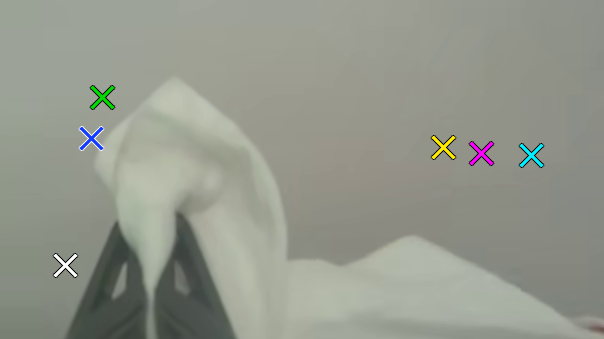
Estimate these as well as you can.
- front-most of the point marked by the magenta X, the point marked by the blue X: the point marked by the blue X
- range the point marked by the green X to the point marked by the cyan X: 10.5 inches
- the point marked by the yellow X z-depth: 13.7 inches
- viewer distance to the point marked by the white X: 12.7 inches
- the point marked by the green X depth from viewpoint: 10.9 inches
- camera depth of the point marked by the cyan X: 14.4 inches
